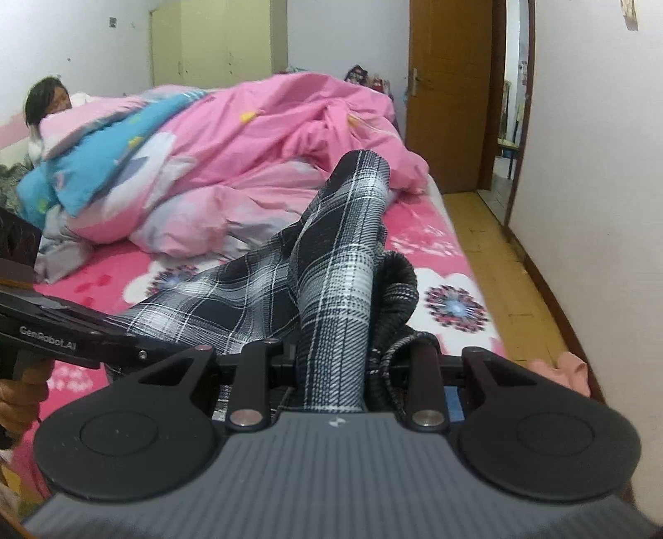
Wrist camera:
Input: In this photo, does the bed @ (448, 257) lie less than 29 cm from the point the shot was taken from? Return a boolean.
Output: false
Input: Of the two, the spot at pixel (454, 191) and the spot at pixel (412, 85), which one is farther back?
Output: spot at pixel (454, 191)
Input: distance camera the spot at pixel (321, 102)
Measure in centimeters. Leave out the unit.
Output: 91
Input: Which one is closer up, the spot at pixel (407, 216) or the spot at pixel (148, 61)?
Output: spot at pixel (407, 216)
